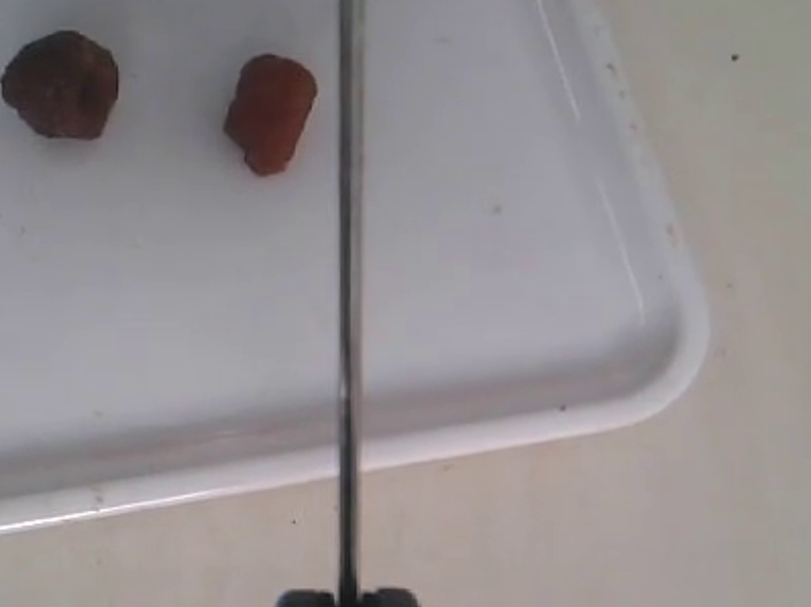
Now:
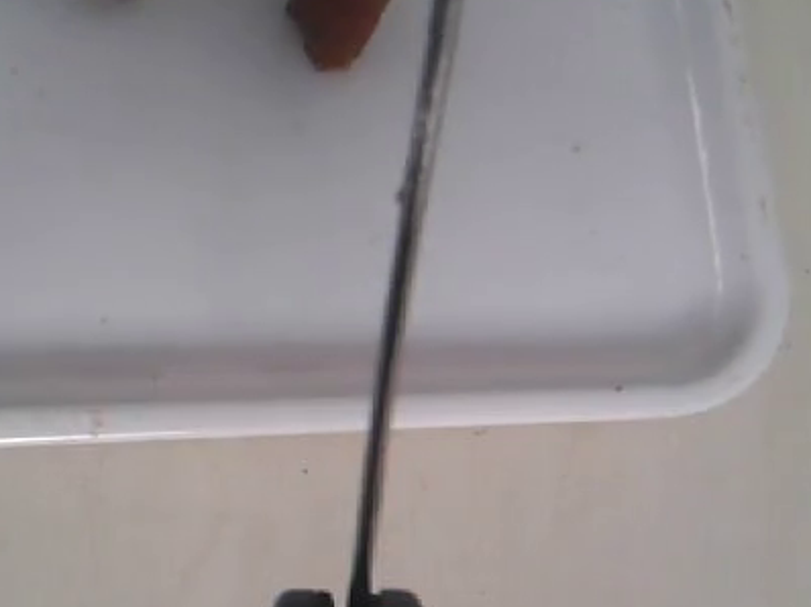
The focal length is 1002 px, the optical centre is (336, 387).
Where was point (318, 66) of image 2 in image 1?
[258, 173]
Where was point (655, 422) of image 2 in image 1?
[605, 434]
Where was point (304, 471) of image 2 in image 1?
[291, 520]
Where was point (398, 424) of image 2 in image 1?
[368, 464]
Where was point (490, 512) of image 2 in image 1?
[464, 534]
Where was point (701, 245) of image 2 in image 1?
[622, 274]
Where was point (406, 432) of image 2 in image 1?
[378, 472]
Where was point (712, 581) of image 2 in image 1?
[681, 570]
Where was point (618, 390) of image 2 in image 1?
[563, 408]
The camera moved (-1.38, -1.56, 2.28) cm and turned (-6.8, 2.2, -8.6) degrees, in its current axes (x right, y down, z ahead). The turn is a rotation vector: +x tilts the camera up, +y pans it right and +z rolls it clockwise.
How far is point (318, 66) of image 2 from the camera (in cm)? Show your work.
In image 1: (258, 173)
Lens distortion: small
Corrected for the turn = (258, 173) rotated by (6.8, -2.2, 8.6) degrees = (259, 32)
Parallax in x = 259 - 318 = -59 px
Pixels from centre = 259 - 336 = -77 px
Depth = (focal length × move right - pixels from centre × move ahead) / parallax = (1002 × (-1.38) - (-77) × 2.28) / (-59) = (-1382.76 - (-175.56)) / (-59) = -1207.2 / (-59) = 20.5 cm
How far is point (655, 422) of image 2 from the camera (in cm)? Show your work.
In image 1: (605, 434)
Lens distortion: small
Corrected for the turn = (605, 434) rotated by (6.8, -2.2, 8.6) degrees = (563, 352)
Parallax in x = 563 - 655 = -92 px
Pixels from centre = 563 - 336 = 227 px
Depth = (focal length × move right - pixels from centre × move ahead) / parallax = (1002 × (-1.38) - 227 × 2.28) / (-92) = (-1382.76 - 517.56) / (-92) = -1900.32 / (-92) = 20.7 cm
